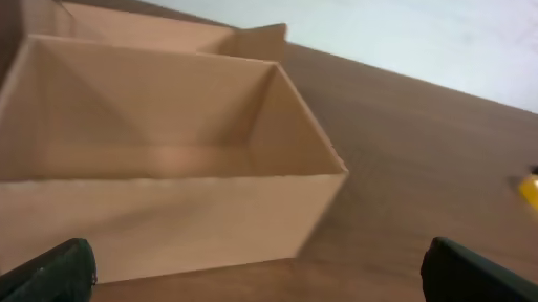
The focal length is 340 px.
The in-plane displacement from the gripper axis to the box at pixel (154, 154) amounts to 101 mm left and 83 mm down.
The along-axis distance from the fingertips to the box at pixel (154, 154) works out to 203 mm.
